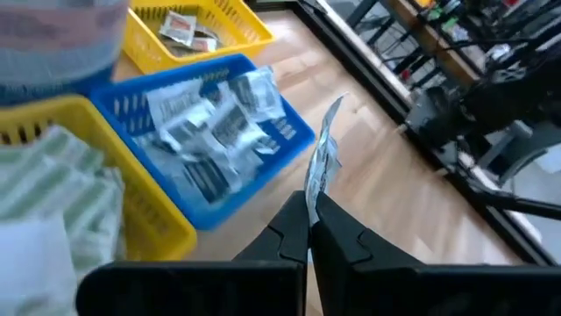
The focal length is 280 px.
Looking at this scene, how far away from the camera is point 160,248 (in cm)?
17.1

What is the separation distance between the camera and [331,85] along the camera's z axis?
18.50 inches

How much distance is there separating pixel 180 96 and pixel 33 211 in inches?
5.03

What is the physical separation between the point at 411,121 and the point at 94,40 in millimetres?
502

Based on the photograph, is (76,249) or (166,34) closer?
(76,249)

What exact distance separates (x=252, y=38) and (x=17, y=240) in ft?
0.968

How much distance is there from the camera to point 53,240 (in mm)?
130

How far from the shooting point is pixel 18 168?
0.142 m

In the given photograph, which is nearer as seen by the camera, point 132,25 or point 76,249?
point 76,249

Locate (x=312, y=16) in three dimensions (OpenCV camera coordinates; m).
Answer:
(0.058, -0.277, 0.544)

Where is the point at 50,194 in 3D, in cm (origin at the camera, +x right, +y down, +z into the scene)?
(-11.8, 1.7, 14.3)

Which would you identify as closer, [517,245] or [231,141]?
[231,141]

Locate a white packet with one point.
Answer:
(323, 162)

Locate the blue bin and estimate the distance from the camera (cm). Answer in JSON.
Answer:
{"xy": [262, 167], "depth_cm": 23.7}

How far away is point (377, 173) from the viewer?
1.340 feet

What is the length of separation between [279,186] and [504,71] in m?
0.398

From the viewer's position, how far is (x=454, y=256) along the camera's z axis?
1.324 ft

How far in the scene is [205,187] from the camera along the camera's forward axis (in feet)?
0.676

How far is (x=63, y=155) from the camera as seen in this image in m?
0.158
